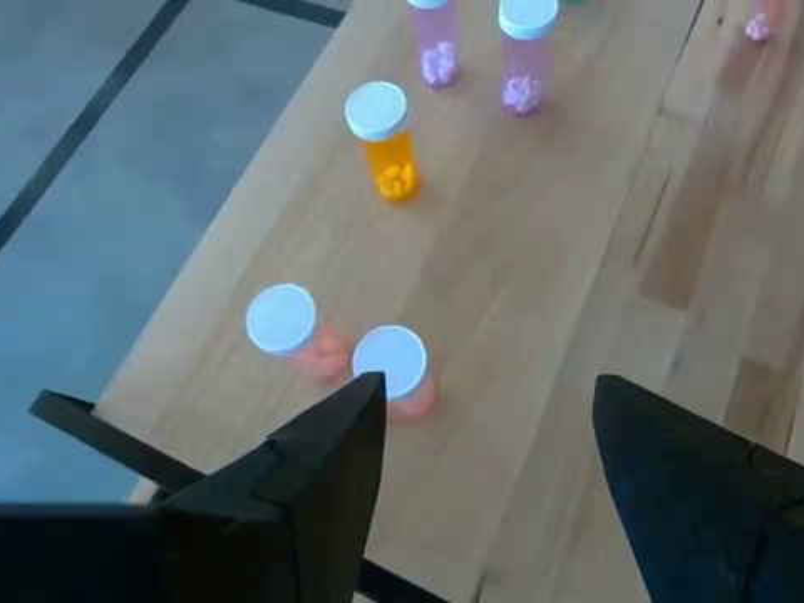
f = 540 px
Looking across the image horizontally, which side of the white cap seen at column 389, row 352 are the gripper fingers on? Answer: Right
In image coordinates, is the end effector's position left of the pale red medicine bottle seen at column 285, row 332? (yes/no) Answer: No
